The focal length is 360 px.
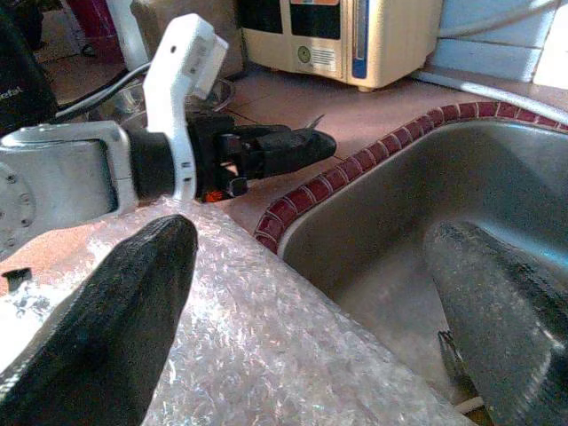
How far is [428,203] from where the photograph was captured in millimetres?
404

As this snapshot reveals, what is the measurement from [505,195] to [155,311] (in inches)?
16.21

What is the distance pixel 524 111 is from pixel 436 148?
91mm

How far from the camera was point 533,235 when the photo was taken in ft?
1.245

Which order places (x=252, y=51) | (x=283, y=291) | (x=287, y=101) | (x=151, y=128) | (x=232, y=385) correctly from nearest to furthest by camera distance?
(x=232, y=385)
(x=283, y=291)
(x=151, y=128)
(x=287, y=101)
(x=252, y=51)

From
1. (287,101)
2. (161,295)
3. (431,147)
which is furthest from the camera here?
(287,101)

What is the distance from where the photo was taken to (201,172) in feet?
0.736

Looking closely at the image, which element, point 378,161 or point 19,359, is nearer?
point 19,359

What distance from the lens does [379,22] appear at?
33.9cm

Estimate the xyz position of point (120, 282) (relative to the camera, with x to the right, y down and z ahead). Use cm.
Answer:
(-3.0, 1.4, 6.5)

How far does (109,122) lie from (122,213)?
5.3cm

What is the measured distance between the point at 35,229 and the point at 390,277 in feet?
1.075

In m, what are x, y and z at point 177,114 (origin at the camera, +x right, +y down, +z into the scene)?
(-0.064, -0.056, 0.212)

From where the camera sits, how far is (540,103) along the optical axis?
0.343 metres

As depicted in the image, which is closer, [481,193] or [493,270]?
[493,270]

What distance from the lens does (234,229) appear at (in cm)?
21.5

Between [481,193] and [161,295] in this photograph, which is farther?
[481,193]

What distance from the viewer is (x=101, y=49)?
61.9cm

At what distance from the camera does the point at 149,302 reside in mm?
69

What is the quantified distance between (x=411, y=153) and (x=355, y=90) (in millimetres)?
121

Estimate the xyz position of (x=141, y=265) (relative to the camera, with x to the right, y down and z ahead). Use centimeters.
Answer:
(-2.8, 1.2, 7.0)

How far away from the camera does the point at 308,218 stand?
0.277 meters

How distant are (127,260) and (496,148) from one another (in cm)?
39.9
